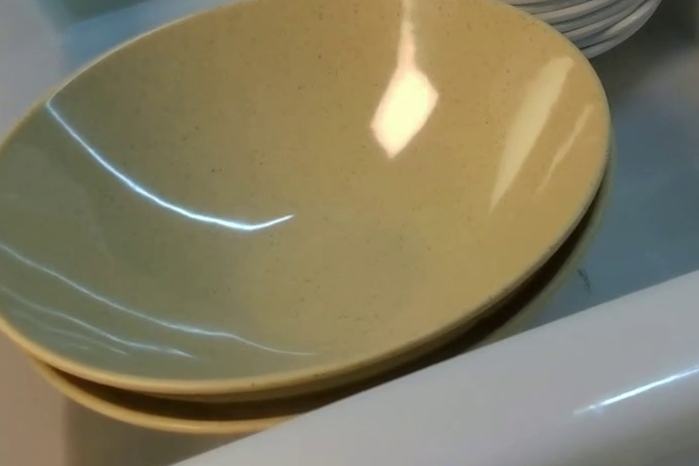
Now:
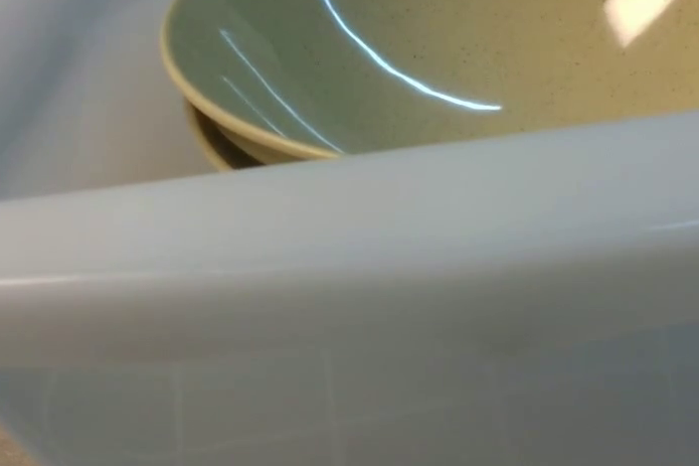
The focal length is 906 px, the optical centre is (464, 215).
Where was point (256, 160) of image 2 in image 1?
[79, 375]
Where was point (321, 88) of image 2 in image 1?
[129, 229]
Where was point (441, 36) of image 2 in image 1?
[233, 145]
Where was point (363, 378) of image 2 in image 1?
out of view
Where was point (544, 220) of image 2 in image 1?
out of view
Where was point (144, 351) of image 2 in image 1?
out of view
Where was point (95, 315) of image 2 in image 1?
out of view
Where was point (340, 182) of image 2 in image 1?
out of view
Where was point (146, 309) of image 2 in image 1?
out of view
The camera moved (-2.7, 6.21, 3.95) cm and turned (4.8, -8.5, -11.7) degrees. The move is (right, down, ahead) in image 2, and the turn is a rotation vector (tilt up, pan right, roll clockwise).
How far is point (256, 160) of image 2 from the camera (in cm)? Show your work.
Same point in image 1: (79, 375)
Lens distortion: small
With the camera's turn undone = (79, 375) rotated by (-4.8, 8.5, 11.7) degrees = (194, 378)
Parallax in y = 378 - 160 = 218 px
Pixels from centre = 378 - 215 = 163 px
Depth = (focal length · move down - pixels from centre · move ahead) / parallax = (906 · 6.21 - 163 · 3.95) / 218 = (5626.26 - 643.85) / 218 = 4982.41 / 218 = 22.9 cm
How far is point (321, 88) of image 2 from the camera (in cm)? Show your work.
Same point in image 1: (129, 229)
Lens distortion: small
With the camera's turn undone = (129, 229) rotated by (-4.8, 8.5, 11.7) degrees = (270, 250)
Parallax in y = 250 - 88 = 162 px
Pixels from centre = 250 - 215 = 35 px
Depth = (focal length · move down - pixels from centre · move ahead) / parallax = (906 · 6.21 - 35 · 3.95) / 162 = (5626.26 - 138.25) / 162 = 5488.01 / 162 = 33.9 cm
